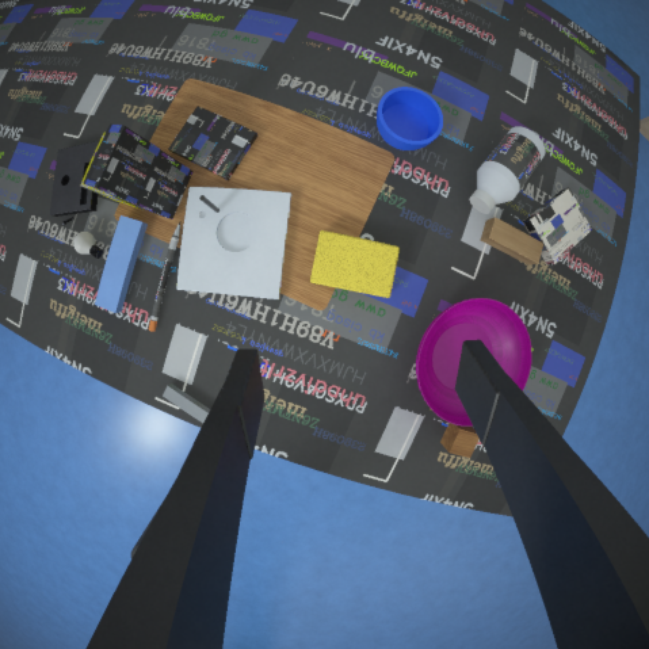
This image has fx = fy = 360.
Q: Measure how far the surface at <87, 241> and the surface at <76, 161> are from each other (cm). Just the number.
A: 12.3
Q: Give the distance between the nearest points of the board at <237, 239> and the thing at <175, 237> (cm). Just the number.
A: 0.7
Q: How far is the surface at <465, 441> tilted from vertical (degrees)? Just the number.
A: 90
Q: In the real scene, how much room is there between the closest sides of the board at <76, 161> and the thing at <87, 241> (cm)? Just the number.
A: 2.9
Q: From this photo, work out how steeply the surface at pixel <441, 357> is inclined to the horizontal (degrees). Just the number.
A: 0
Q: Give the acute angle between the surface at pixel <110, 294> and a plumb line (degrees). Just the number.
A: 90
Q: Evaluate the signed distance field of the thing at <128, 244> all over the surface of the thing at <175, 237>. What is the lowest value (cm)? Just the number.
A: 4.1
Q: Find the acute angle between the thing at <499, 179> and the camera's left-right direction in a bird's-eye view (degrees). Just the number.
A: 50
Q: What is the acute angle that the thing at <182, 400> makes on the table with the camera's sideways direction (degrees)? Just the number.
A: 33
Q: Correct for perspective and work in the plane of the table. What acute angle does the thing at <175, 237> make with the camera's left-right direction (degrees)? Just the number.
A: 73
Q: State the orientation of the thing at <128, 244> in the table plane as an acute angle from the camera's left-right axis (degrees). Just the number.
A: 70
